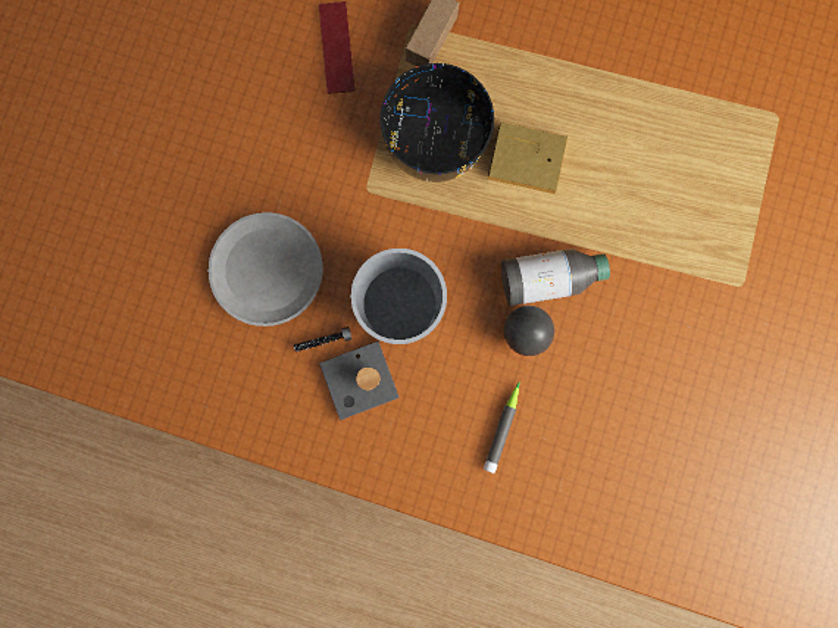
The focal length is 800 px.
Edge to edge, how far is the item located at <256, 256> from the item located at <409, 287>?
0.048 m
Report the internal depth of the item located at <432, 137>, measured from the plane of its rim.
0.057 m
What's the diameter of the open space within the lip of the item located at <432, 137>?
0.123 m
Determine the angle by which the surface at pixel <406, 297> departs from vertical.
90°
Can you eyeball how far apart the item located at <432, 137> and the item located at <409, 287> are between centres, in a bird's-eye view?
0.207 m
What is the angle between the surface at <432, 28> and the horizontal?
1°
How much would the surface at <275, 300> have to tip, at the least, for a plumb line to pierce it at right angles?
0°
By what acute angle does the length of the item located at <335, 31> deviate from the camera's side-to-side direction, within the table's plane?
84°
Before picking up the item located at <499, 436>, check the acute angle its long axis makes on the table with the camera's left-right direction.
70°
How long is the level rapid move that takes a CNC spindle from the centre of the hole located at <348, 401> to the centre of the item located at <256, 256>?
0.179 m
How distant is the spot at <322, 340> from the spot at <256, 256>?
0.126 m
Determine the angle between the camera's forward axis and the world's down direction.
4°
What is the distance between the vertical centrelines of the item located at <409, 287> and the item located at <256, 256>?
0.159 m
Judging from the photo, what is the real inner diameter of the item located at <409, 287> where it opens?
0.089 m
